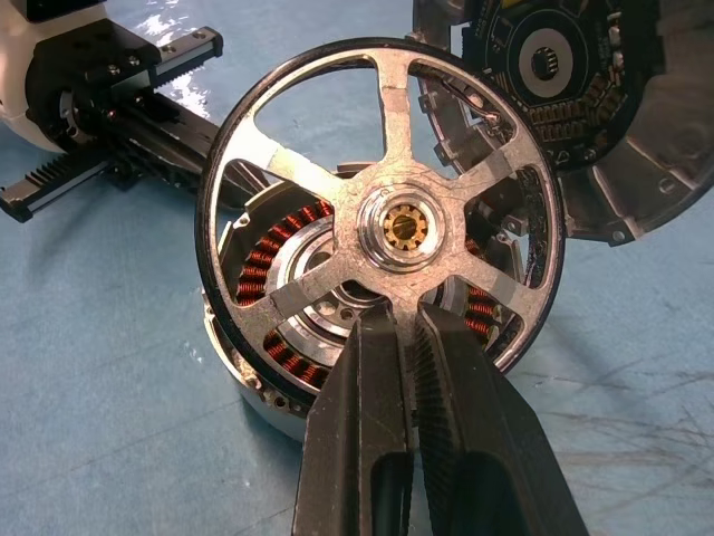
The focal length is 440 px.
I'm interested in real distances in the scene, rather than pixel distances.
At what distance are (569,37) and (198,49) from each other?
0.164 metres

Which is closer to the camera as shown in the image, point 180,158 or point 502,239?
point 502,239

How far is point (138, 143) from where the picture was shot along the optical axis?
0.177 m

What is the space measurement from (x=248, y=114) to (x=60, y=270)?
13.3 cm

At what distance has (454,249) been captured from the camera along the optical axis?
9.5cm

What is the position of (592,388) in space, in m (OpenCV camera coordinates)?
(0.076, 0.037, 0.138)

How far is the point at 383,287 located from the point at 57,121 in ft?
0.549

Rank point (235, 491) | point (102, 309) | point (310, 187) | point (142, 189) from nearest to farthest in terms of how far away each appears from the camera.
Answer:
1. point (310, 187)
2. point (235, 491)
3. point (102, 309)
4. point (142, 189)

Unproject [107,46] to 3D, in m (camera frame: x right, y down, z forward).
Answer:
(-0.098, -0.090, 0.174)

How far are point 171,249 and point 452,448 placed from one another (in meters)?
0.152

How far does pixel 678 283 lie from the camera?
158mm

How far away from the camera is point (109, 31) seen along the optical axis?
0.180 m

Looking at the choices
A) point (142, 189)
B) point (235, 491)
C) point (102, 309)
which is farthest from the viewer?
point (142, 189)

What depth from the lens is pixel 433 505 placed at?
2.75 inches

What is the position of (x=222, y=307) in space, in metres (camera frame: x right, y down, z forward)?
(-0.026, 0.008, 0.090)

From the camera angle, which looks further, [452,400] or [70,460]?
[70,460]

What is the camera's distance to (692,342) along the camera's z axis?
145 millimetres

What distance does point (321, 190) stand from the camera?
91 millimetres

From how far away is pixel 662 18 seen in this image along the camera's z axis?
8.2 centimetres

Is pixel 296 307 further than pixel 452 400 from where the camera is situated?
Yes

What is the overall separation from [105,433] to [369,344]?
4.15 inches

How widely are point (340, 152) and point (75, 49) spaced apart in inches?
4.53

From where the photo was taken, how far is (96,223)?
19.1cm
